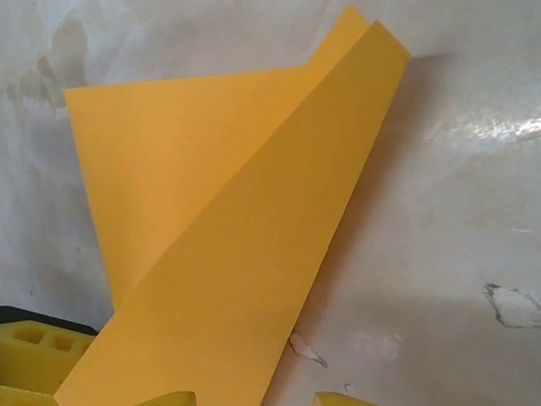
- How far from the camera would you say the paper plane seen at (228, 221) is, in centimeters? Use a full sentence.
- The range from the camera to the paper plane seen at (228, 221) is 9.7 cm.
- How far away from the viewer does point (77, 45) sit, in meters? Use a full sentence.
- The camera sees point (77, 45) at a depth of 0.160 m.
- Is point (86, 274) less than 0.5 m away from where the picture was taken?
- yep
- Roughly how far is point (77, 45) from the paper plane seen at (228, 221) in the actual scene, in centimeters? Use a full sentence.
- distance from point (77, 45) to the paper plane seen at (228, 221) is roughly 10.3 cm
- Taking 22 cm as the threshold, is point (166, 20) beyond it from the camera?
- nope
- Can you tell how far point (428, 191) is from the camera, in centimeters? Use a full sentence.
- Point (428, 191) lies at roughly 8.8 cm from the camera.
